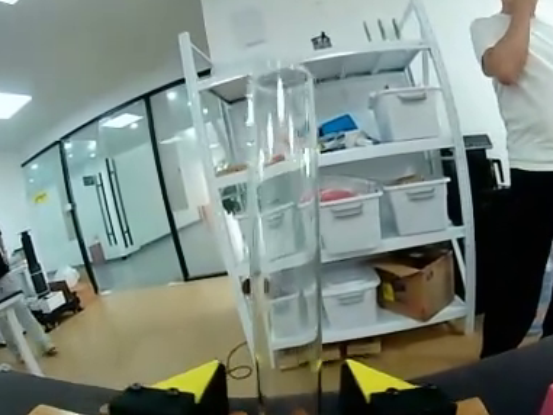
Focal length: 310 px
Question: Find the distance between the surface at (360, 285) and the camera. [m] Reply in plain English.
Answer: The estimated depth of the surface at (360, 285) from the camera is 1.33 metres.

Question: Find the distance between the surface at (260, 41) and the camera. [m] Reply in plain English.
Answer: The estimated depth of the surface at (260, 41) from the camera is 1.72 metres.

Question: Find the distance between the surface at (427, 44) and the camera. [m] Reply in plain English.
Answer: The estimated depth of the surface at (427, 44) from the camera is 1.13 metres.

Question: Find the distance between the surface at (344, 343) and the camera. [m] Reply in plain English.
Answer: The estimated depth of the surface at (344, 343) from the camera is 1.45 metres.

